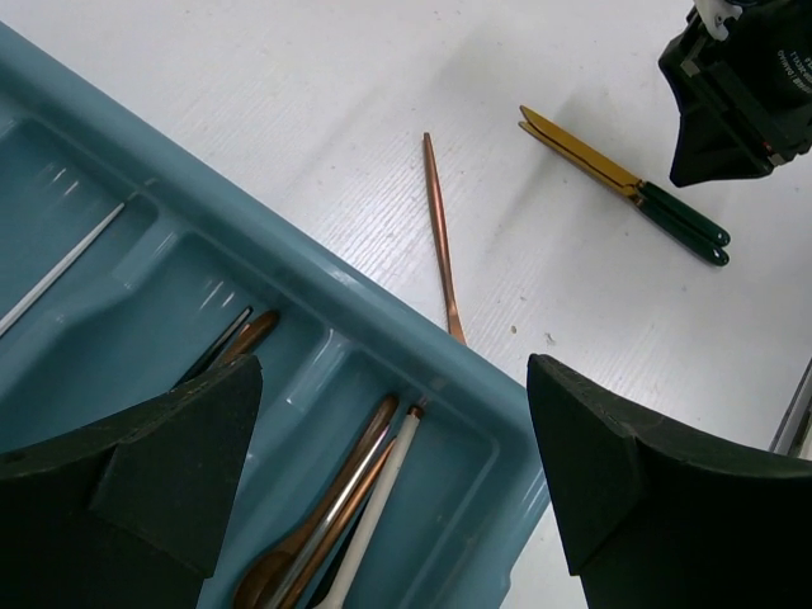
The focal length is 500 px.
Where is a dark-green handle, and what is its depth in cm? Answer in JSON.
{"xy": [650, 190], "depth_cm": 38.8}
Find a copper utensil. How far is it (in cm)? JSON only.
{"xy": [433, 180], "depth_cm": 37.0}
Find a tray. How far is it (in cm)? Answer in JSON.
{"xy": [193, 253], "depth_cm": 30.0}
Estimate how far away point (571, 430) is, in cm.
11.0
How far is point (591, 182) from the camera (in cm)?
39.3
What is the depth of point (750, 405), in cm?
37.0
